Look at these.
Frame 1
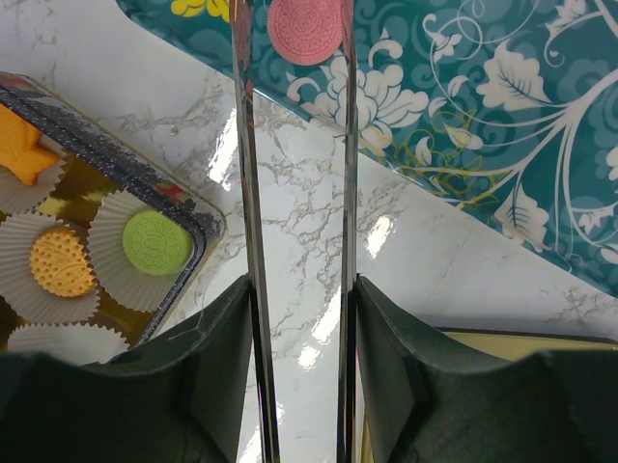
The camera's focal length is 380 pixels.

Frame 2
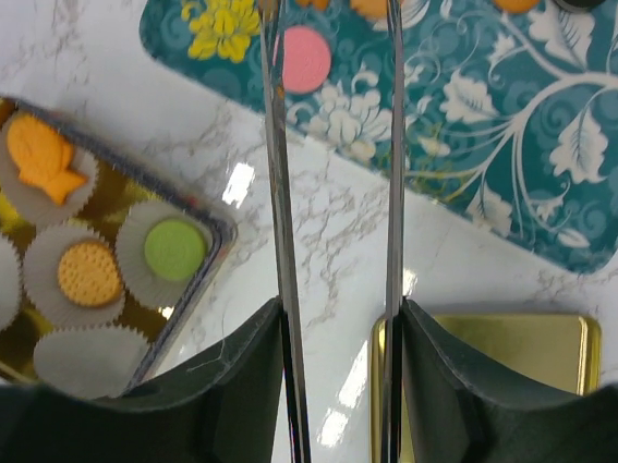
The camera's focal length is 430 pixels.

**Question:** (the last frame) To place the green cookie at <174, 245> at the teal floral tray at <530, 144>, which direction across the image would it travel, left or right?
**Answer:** Right.

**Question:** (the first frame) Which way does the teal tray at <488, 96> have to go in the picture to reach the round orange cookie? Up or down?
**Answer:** Down.

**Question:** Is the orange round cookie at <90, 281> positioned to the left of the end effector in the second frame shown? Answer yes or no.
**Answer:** Yes.

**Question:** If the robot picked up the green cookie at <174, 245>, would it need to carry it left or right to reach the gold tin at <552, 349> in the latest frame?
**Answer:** Right.

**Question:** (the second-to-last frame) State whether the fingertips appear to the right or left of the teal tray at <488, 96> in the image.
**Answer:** Left.

